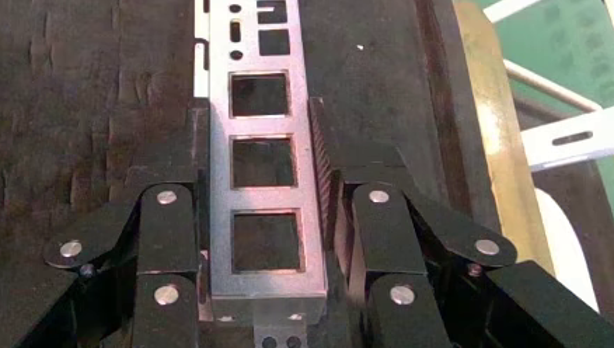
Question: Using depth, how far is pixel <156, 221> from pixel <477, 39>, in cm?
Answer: about 27.4 centimeters

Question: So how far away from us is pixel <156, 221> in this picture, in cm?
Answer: about 11.3 centimeters

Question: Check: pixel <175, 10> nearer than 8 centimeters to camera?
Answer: no

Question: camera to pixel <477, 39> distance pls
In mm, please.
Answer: about 344 millimeters

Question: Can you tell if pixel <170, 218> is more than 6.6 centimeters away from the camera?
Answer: yes

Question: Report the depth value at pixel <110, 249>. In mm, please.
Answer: about 106 millimeters

